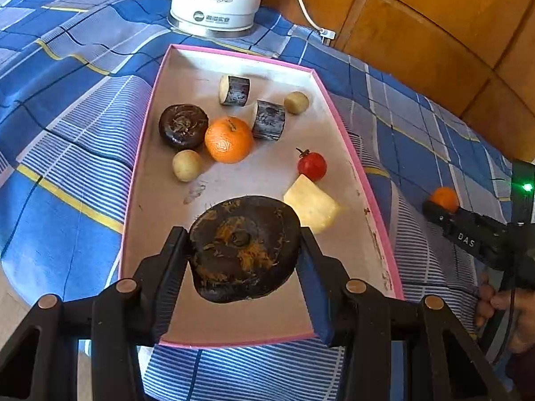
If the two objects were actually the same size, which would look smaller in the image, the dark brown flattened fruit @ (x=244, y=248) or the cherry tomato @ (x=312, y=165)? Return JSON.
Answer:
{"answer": "the cherry tomato"}
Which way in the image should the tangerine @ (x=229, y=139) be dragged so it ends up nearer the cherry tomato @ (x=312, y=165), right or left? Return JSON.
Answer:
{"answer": "right"}
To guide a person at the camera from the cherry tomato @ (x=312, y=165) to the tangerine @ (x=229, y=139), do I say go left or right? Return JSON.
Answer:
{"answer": "left"}
